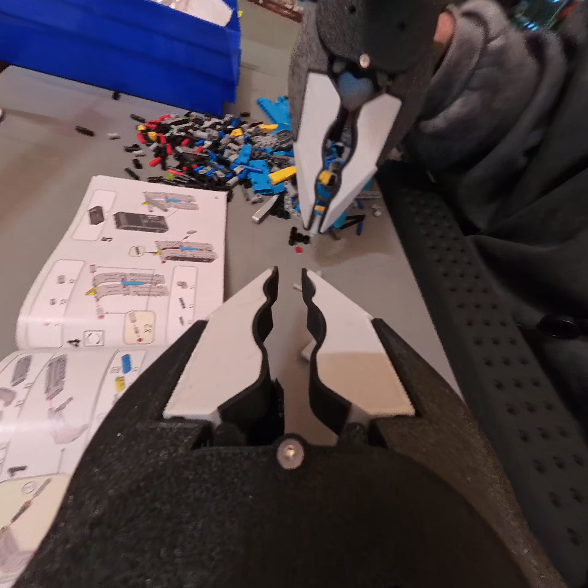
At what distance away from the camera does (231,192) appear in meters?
0.289

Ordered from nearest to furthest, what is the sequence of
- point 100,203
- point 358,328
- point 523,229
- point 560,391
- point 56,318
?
point 358,328 → point 56,318 → point 100,203 → point 560,391 → point 523,229

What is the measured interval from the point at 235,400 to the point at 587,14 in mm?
490

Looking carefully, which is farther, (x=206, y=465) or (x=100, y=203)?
(x=100, y=203)

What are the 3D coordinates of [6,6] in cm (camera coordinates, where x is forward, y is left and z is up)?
(26.1, 30.4, 30.3)

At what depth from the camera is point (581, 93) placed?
0.803 feet

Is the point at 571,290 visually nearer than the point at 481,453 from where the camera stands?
No

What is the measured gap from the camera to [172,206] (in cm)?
25.6

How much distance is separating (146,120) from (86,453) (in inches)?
15.79

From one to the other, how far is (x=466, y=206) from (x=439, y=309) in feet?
0.623

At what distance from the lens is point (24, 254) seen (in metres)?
0.194

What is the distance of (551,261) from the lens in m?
0.276

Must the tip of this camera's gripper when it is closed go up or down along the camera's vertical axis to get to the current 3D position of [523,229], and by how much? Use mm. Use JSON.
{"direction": "up", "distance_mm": 68}

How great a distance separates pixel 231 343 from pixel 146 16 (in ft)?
1.301

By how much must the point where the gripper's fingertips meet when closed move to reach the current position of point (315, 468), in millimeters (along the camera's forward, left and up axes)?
(-103, -4, -49)

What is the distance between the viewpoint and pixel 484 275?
31.3cm

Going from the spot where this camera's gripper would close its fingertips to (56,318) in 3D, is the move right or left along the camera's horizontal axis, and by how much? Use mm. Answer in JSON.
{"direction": "left", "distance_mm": 160}

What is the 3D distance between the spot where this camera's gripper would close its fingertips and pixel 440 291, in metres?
0.214

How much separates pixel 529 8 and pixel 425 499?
469.3 cm

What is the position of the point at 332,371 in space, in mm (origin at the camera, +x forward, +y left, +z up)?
(74, -12, -23)

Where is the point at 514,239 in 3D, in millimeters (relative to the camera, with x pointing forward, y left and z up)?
(326, -291, 71)

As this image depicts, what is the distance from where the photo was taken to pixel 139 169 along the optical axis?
27.4 cm

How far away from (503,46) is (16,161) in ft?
1.538

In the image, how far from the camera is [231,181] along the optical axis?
29.6cm

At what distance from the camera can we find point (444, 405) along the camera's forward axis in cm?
6.5

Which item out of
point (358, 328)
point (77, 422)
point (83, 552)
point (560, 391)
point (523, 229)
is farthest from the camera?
point (523, 229)

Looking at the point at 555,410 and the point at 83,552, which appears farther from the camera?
the point at 555,410
